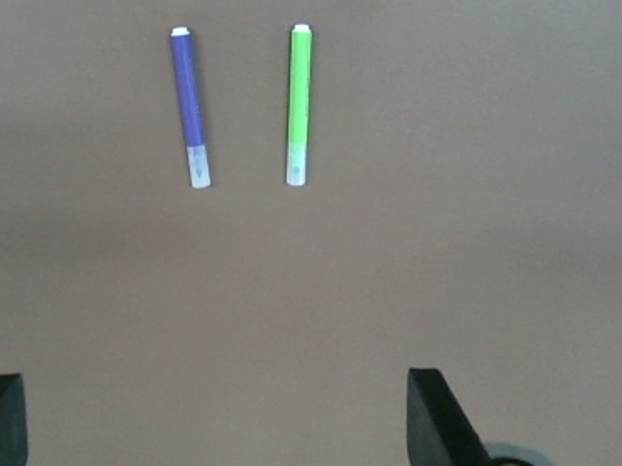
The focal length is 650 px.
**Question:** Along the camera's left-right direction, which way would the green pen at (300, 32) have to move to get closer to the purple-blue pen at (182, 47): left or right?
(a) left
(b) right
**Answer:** (a) left

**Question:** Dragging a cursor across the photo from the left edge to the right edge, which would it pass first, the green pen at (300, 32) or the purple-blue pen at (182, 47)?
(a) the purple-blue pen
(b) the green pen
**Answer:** (a) the purple-blue pen

